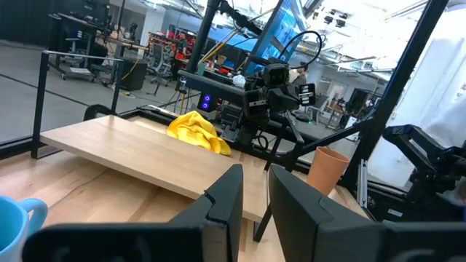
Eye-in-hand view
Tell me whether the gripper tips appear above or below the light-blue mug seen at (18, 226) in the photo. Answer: above
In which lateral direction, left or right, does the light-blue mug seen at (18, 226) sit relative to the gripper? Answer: left
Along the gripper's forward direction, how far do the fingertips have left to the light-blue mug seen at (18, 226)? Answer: 2.3in
